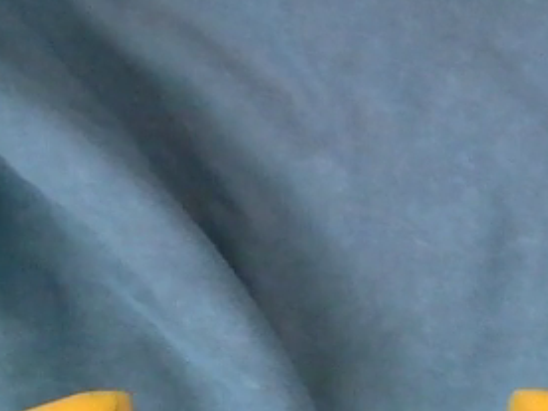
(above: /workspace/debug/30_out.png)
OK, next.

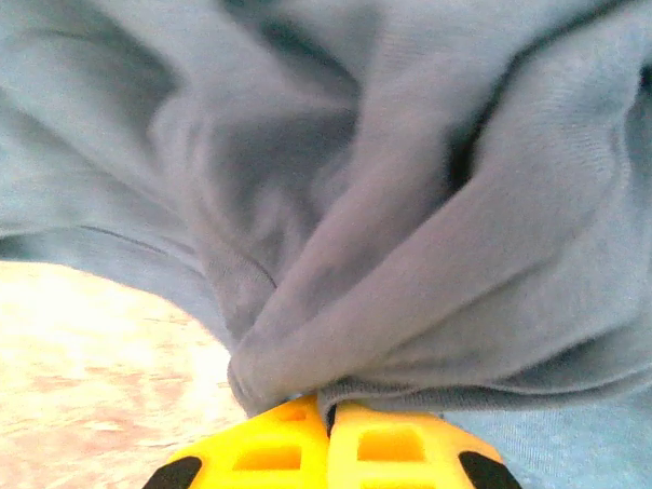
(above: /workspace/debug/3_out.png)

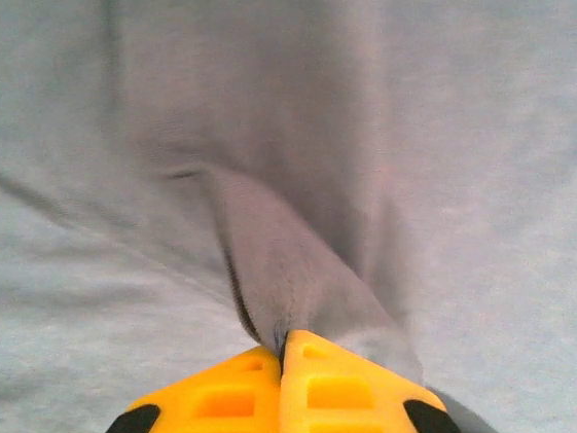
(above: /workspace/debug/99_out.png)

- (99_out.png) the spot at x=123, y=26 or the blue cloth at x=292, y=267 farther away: the blue cloth at x=292, y=267
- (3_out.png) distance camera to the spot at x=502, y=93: 0.102 meters
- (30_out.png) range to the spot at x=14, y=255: 0.164 meters
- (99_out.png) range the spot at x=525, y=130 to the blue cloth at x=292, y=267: 0.089 meters
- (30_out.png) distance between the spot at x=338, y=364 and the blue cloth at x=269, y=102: 0.060 meters
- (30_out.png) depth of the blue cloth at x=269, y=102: 0.162 meters
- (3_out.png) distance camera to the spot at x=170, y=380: 0.165 meters
